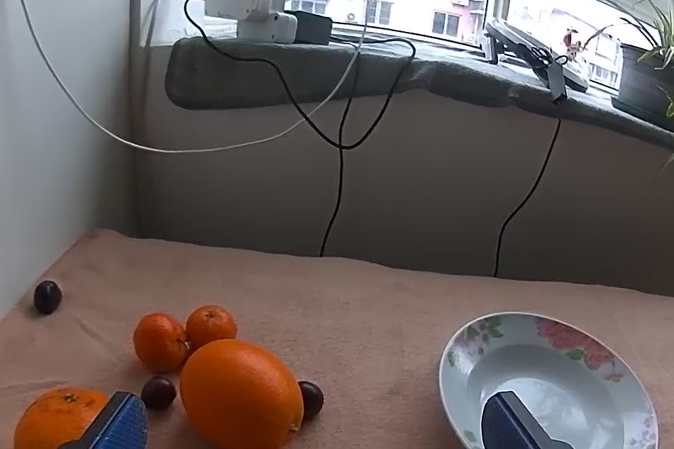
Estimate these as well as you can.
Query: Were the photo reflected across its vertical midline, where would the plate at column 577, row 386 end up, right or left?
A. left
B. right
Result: A.
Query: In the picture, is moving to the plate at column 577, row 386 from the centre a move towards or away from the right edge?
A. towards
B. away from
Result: A.
